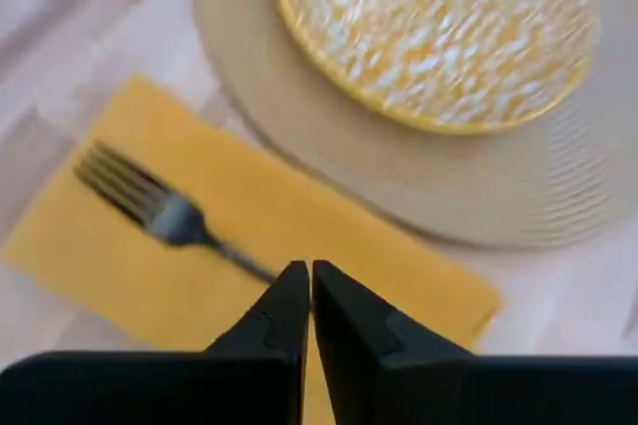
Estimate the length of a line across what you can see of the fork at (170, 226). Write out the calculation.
Actual size ≈ 2.6 cm
Edges: (160, 241), (190, 200)
Apparent size = sqrt((190 - 160)^2 + (241 - 200)^2) = 51 px
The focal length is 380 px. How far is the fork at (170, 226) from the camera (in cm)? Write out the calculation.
Depth = focal length * actual size / apparent size = 380 * 2.6 / 51 = 19.4 cm
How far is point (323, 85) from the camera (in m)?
0.229
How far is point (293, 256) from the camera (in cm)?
20.4
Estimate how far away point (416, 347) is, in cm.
6.1
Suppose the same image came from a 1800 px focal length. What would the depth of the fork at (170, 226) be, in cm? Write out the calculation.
Depth = focal length * actual size / apparent size = 1800 * 2.6 / 51 = 91.8 cm
